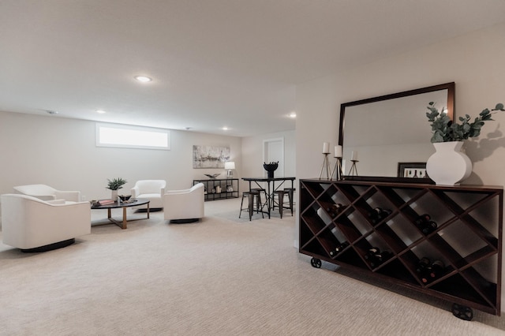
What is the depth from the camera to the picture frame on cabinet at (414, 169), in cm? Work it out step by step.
Opposite edges: (397, 170), (426, 171)
True span across the line of sight ≈ 27.0 cm
Span in the image = √((426 - 397)² + (171 - 170)²) = 29 px
Focal length ≈ 240 px
Depth = focal length × true span / span in the image = 240 × 27.0 / 29 = 223.4 cm
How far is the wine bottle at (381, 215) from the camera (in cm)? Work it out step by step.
Opposite edges: (371, 222), (391, 210)
True span across the line of sight ≈ 22.8 cm
Span in the image = √((391 - 371)² + (222 - 210)²) = 23 px
Depth = focal length × true span / span in the image = 240 × 22.8 / 23 = 237.9 cm
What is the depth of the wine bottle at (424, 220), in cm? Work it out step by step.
Opposite edges: (416, 222), (430, 217)
True span across the line of sight ≈ 13.1 cm
Span in the image = √((430 - 416)² + (222 - 217)²) = 15 px
Depth = focal length × true span / span in the image = 240 × 13.1 / 15 = 209.6 cm
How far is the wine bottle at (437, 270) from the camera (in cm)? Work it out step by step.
Opposite edges: (436, 260), (436, 277)
True span across the line of sight ≈ 14.1 cm
Span in the image = 277 - 260 = 17 px
Depth = focal length × true span / span in the image = 240 × 14.1 / 17 = 199.1 cm
